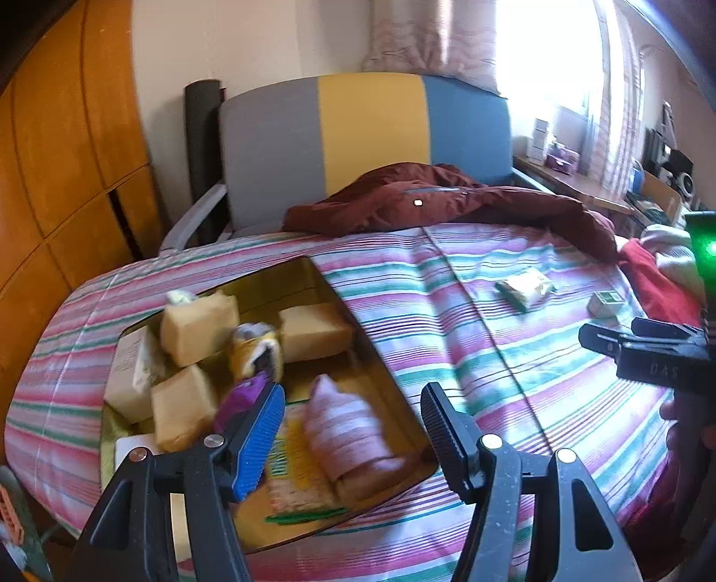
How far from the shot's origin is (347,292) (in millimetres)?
342

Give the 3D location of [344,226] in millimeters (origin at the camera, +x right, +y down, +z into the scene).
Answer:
(-11, -135, 416)

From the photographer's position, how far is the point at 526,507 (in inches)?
5.75

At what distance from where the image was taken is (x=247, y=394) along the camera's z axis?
18.3cm

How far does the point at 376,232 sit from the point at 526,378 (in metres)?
0.320

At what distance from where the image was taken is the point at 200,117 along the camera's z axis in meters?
0.734

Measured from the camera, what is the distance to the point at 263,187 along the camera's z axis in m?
0.866

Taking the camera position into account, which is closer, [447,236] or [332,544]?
[332,544]

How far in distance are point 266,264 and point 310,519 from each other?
1.145ft

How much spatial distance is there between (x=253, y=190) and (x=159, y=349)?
0.781 m

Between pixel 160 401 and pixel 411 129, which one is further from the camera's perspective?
pixel 411 129

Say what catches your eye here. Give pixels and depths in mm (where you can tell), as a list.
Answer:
- rolled pink striped sock (345, 430): 172 mm
- gold tray (376, 358): 213 mm
- small green-white box (604, 305)
- purple packet (243, 399): 179 mm
- green-and-yellow cracker packet (525, 288): 312 mm

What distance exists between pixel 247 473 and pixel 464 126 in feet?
3.587

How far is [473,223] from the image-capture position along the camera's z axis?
1.574 feet

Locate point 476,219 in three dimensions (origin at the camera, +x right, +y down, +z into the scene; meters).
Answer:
(0.243, -0.183, 0.479)

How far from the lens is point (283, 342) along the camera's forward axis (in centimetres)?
23.7

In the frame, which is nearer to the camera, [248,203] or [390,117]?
[390,117]

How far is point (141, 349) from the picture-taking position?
229 mm
